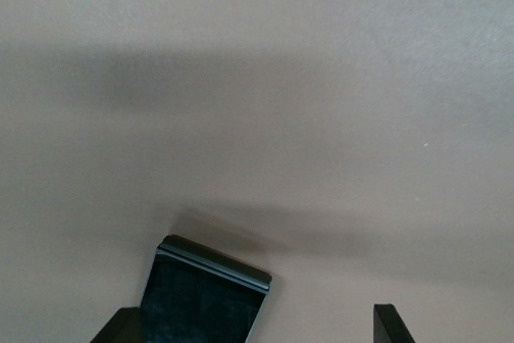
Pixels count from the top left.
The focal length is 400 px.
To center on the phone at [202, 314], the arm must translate left.
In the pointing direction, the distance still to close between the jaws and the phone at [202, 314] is 3 inches.
